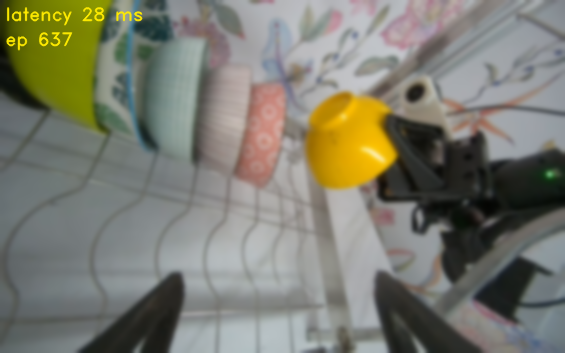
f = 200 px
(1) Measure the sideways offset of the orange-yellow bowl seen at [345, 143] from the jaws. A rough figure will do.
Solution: right 0.07 m
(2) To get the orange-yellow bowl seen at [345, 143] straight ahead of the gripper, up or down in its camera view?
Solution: up
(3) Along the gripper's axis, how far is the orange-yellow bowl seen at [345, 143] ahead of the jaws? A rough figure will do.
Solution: 0.12 m
